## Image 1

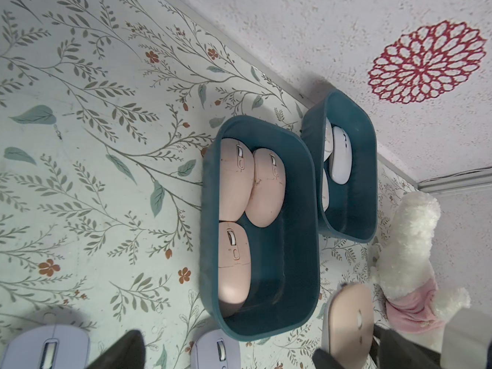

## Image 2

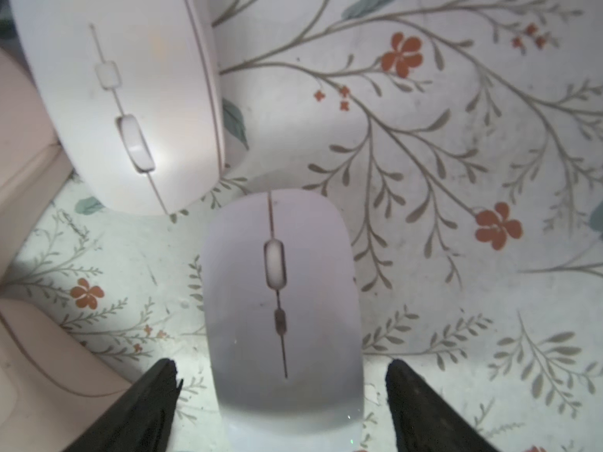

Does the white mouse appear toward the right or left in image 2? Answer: Left.
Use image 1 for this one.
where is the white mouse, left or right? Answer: Right.
